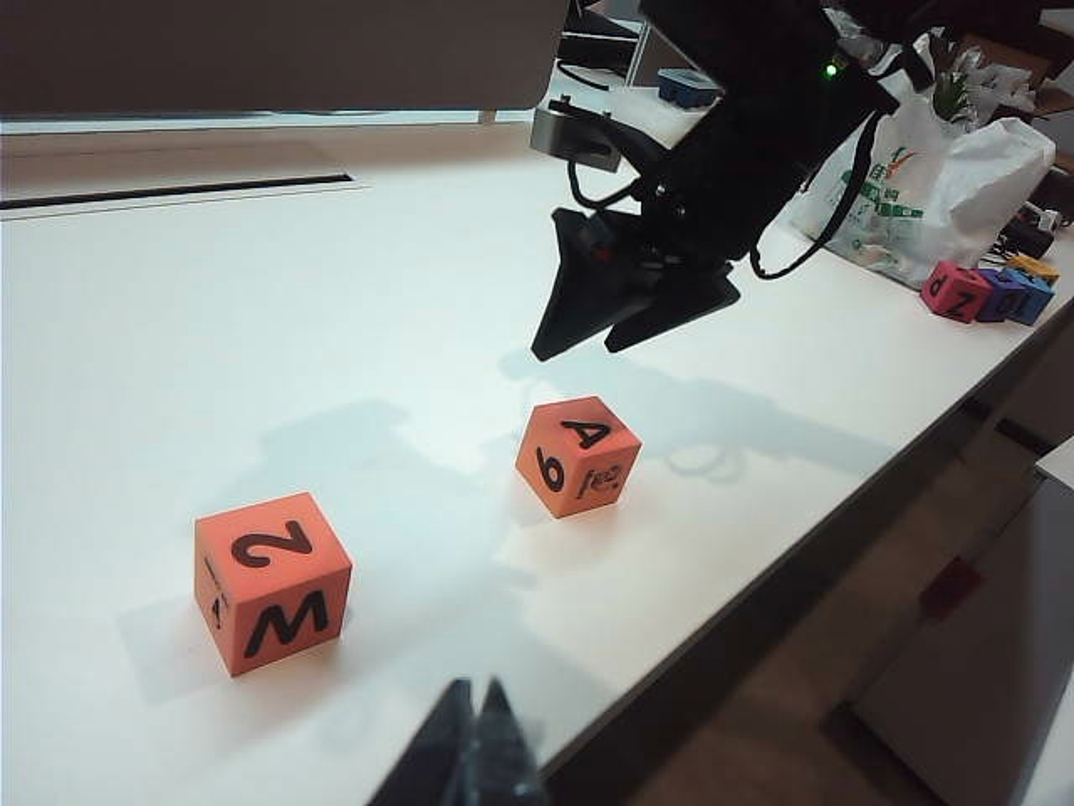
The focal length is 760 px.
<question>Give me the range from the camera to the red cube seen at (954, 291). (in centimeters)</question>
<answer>93.6</answer>
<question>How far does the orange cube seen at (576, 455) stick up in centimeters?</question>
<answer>5.2</answer>
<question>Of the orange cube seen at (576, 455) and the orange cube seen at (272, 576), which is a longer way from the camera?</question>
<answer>orange cube seen at (576, 455)</answer>
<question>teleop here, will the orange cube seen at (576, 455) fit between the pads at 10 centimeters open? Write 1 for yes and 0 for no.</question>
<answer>1</answer>
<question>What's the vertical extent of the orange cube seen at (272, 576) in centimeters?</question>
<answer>5.3</answer>
